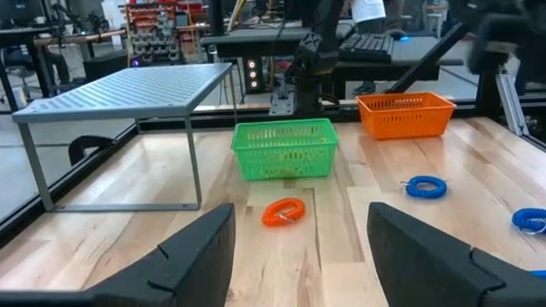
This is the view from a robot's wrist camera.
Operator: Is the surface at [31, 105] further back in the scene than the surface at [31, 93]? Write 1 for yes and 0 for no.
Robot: 0
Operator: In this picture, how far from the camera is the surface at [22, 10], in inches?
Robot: Approximately 134.2 inches
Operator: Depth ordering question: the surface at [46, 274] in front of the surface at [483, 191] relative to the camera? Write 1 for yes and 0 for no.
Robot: 1
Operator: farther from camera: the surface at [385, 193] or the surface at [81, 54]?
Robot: The surface at [81, 54]
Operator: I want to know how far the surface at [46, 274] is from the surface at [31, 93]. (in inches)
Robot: Approximately 182.2 inches
